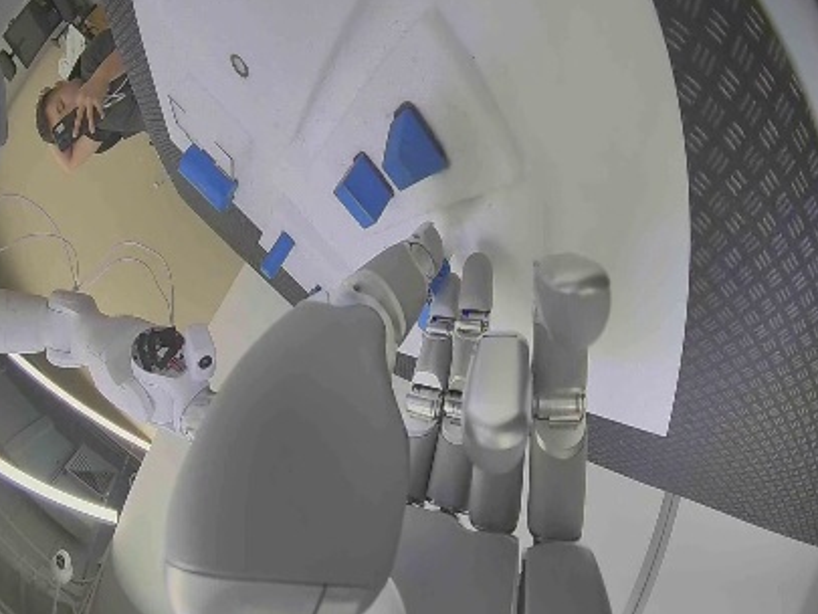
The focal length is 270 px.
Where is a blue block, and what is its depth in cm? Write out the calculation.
Pixel: (415, 152)
Edges: (394, 120), (423, 178)
Apparent size = sqrt((423 - 394)^2 + (178 - 120)^2) = 65 px
Physical size: about 1.9 cm
Depth = focal length * physical size / apparent size = 270 * 1.9 / 65 = 7.9 cm
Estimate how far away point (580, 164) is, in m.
0.065
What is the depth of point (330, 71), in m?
0.089
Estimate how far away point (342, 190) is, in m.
0.112
